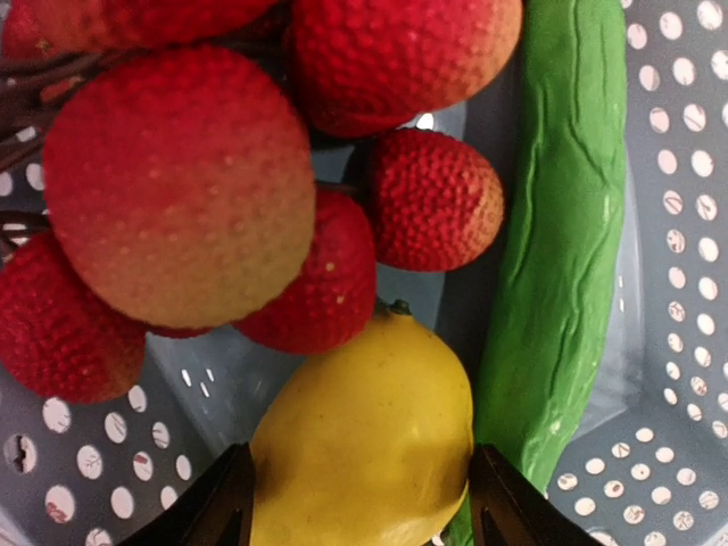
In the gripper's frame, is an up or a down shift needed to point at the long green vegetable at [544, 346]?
up
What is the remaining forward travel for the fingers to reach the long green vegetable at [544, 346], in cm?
0.6 centimeters
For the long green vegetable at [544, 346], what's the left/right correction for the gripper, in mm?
44 millimeters right
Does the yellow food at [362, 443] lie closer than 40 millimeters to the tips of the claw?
yes
